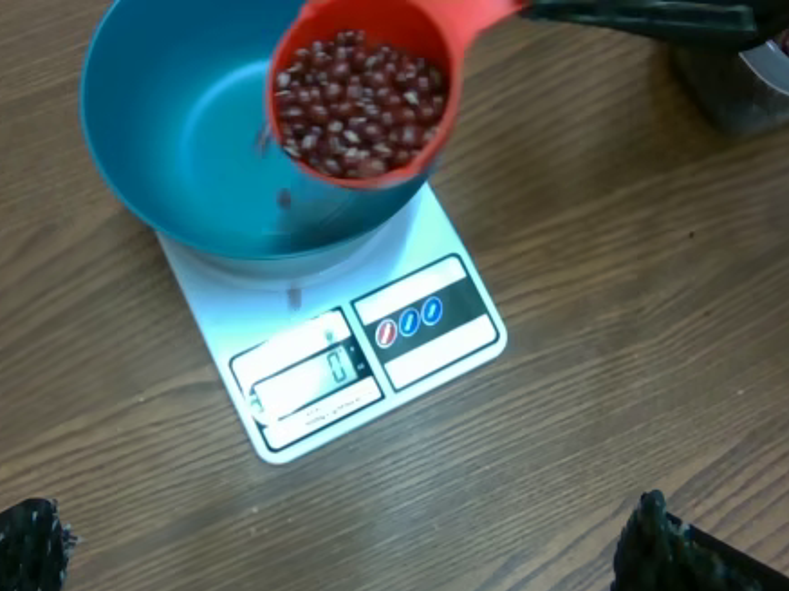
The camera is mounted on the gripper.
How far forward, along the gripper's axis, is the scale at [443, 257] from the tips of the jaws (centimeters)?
24.4
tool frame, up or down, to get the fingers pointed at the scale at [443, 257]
down
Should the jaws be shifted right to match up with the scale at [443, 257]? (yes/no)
Yes.
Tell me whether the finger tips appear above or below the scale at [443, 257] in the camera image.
Below.
